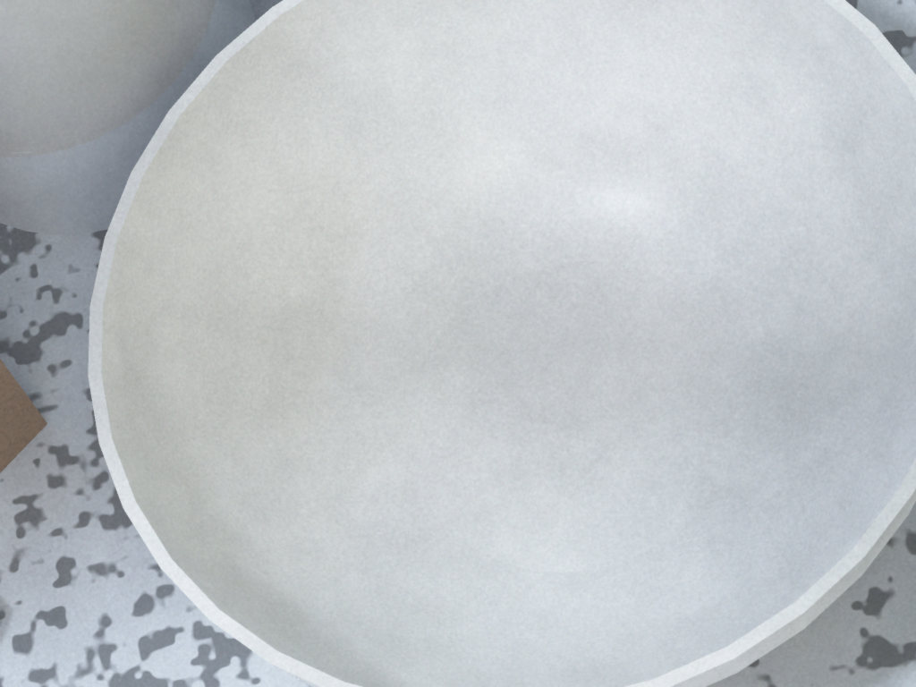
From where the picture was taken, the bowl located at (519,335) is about 84.9 centimetres away.
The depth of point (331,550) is 82.3 centimetres.
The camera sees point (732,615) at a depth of 79.2 centimetres.
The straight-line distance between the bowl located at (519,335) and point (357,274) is 4.1 centimetres.
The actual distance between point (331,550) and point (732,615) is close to 9.4 centimetres.
